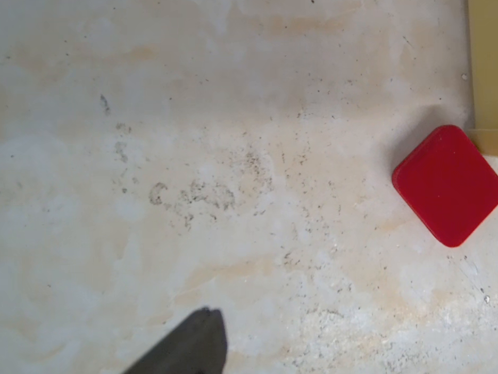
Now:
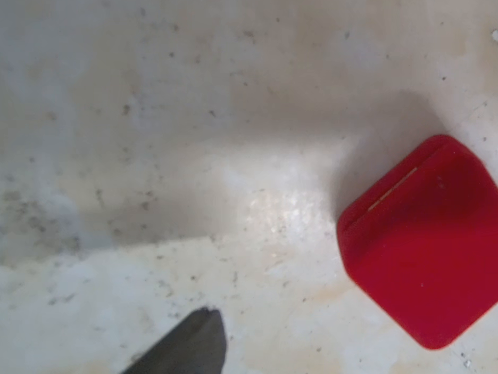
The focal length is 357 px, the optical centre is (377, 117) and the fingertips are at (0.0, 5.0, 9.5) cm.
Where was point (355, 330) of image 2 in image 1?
[405, 256]
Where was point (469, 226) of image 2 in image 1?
[460, 164]
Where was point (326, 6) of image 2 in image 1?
[381, 67]
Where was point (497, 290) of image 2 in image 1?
[484, 208]
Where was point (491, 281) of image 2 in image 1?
[480, 201]
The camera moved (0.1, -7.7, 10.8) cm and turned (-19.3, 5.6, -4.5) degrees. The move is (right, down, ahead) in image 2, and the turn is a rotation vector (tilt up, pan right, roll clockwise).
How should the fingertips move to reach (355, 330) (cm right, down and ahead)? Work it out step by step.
Match in image 1: (405, 256)
Lens distortion: small
Without the rotation = (405, 256) rotated by (19.3, -5.6, 4.5) degrees = (363, 130)
Disparity in y = 130 − 330 = -200 px
Pixels from centre = 130 − 117 = 13 px
Depth = (focal length × move down − pixels from centre × move ahead) ÷ disparity = (357 × (-7.7) − 13 × 10.8) ÷ (-200) = (-2748.9 − 140.4) ÷ (-200) = -2889.3 ÷ (-200) = 14.4 cm
Right of the camera ≈ -0.9 cm
Down from the camera ≈ 8.0 cm
Offset = (right, down, depth) − fingertips = (-0.9, 8.0, 14.4) − (0.0, 5.0, 9.5) = (-0.9, 3.0, 4.9) cm
Between the fingers? no
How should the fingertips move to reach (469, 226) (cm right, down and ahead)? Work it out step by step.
Match in image 1: (460, 164)
Lens distortion: small
Without the rotation = (460, 164) rotated by (19.3, -5.6, 4.5) degrees = (425, 48)
Disparity in y = 48 − 226 = -178 px
Pixels from centre = 48 − 117 = -69 px
Depth = (focal length × move down − pixels from centre × move ahead) ÷ disparity = (357 × (-7.7) − (-69) × 10.8) ÷ (-178) = (-2748.9 − (-745.2)) ÷ (-178) = -2003.7 ÷ (-178) = 11.3 cm
Right of the camera ≈ 2.9 cm
Down from the camera ≈ 3.2 cm
Offset = (right, down, depth) − fingertips = (2.9, 3.2, 11.3) − (0.0, 5.0, 9.5) = (2.9, -1.8, 1.8) cm
Between the fingers? no
